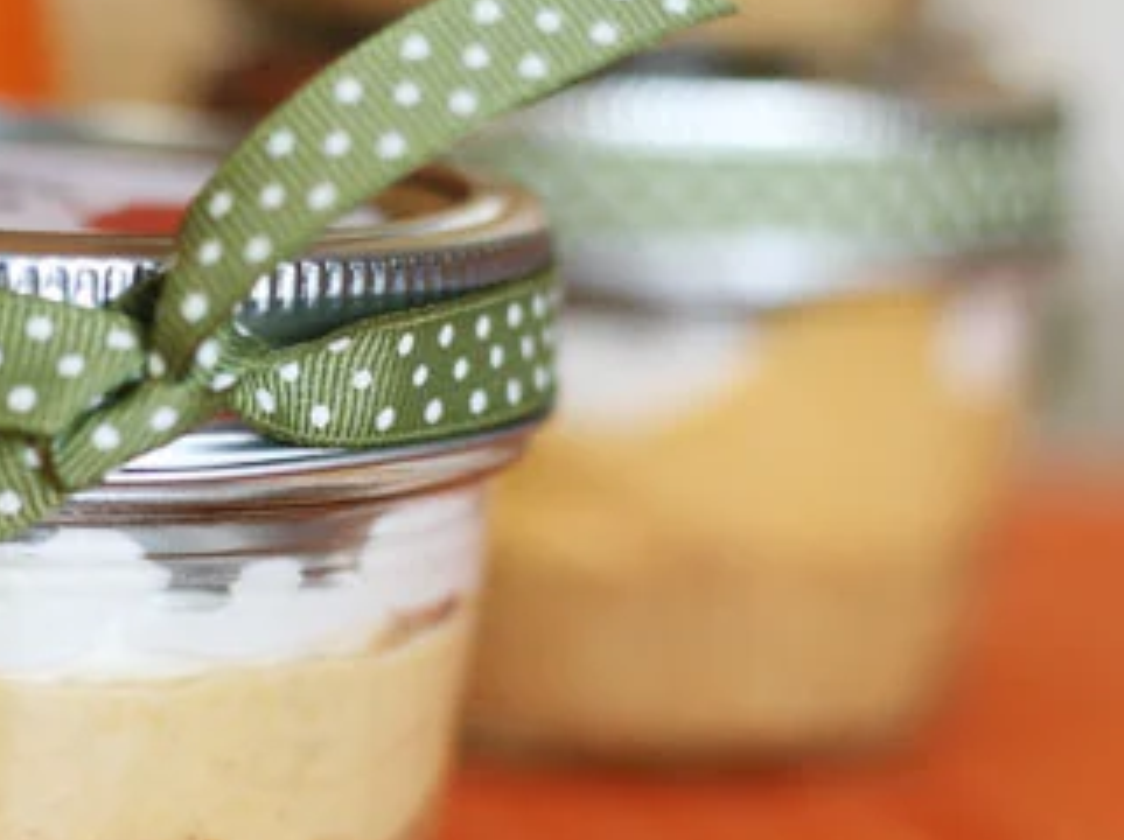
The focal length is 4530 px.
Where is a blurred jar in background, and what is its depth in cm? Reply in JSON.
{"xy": [765, 407], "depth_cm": 37.8}
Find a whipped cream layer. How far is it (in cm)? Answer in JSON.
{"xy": [43, 586], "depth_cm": 28.3}
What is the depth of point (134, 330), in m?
0.277
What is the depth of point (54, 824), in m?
0.288
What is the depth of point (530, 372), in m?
0.300
